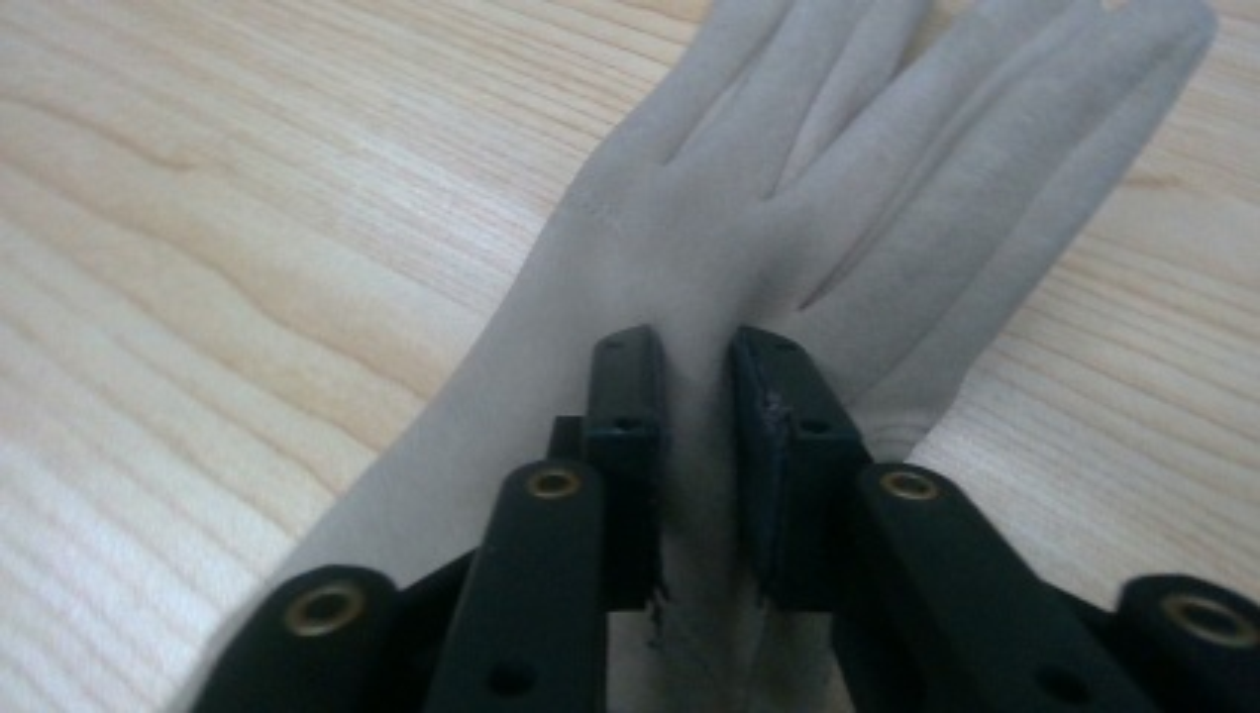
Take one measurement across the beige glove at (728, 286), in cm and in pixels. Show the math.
Actual size ≈ 7.1 cm
Opposite edges: (568, 193), (943, 411)
Apparent size = √((943 - 568)² + (411 - 193)²) = 434 px
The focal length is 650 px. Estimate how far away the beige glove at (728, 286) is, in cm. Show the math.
Depth = focal length · actual size / apparent size = 650 · 7.1 / 434 = 10.6 cm
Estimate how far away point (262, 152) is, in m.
0.138
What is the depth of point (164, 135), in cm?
14.0
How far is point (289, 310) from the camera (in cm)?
12.5
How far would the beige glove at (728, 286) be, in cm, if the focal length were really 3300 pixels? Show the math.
Depth = focal length · actual size / apparent size = 3300 · 7.1 / 434 = 54.0 cm
